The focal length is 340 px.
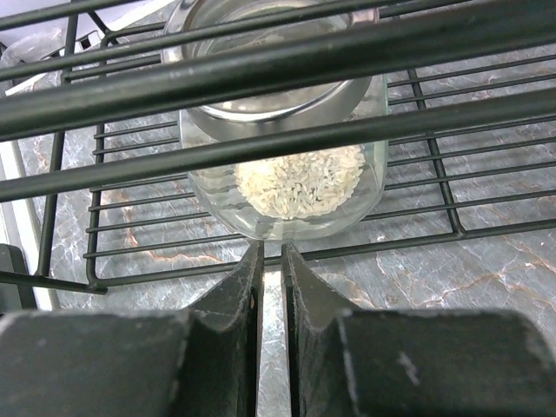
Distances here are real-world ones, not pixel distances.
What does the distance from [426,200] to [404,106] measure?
6.5 cm

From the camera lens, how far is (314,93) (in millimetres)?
107

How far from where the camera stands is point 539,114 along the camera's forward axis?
6.4 cm

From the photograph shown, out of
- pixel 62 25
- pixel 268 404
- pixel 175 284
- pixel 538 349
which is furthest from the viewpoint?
pixel 62 25

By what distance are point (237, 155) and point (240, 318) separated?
0.113ft

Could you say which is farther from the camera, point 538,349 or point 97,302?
point 97,302

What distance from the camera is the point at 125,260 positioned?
218 mm

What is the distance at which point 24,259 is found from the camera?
22.8cm

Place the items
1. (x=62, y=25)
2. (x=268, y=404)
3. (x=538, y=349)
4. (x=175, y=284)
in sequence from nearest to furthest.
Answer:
1. (x=538, y=349)
2. (x=268, y=404)
3. (x=175, y=284)
4. (x=62, y=25)

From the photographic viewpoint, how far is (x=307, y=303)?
8.2 centimetres

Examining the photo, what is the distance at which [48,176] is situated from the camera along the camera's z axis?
0.240 ft

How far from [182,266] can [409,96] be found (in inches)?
7.16

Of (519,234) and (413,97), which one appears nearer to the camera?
(519,234)

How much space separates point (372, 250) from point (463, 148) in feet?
0.28

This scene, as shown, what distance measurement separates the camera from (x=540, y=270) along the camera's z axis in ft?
0.59

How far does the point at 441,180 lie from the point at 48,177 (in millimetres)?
190

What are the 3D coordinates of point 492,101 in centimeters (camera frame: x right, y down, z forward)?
(4.1, -2.1, 6.4)

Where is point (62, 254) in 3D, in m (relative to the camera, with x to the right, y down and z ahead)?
(-0.143, 0.030, 0.226)

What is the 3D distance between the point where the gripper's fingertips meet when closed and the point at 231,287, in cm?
5.5

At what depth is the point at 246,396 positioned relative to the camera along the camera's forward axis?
0.240 feet

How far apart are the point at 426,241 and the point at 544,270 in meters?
0.06

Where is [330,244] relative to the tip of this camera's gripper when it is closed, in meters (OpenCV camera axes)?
(0.034, 0.003, 0.052)

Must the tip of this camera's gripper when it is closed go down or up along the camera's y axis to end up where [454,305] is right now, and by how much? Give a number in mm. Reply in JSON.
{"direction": "down", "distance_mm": 34}

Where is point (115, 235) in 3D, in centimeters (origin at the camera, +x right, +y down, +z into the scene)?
(-10.6, 1.8, 22.3)

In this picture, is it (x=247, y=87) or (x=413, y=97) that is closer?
(x=247, y=87)

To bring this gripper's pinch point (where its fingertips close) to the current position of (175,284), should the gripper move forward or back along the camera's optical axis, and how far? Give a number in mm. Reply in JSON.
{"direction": "forward", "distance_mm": 59}

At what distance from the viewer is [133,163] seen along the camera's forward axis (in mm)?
71
